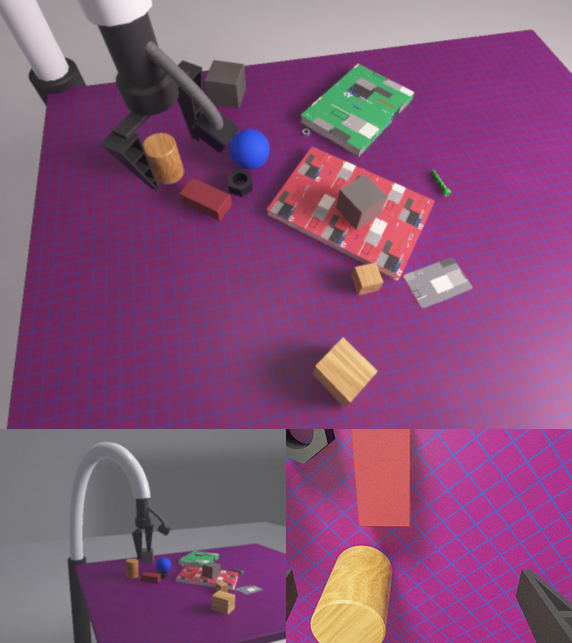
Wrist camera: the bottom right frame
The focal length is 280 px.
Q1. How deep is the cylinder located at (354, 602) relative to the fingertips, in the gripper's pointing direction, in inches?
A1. ~1.6 in

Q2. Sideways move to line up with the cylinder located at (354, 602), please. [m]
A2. 0.032 m left

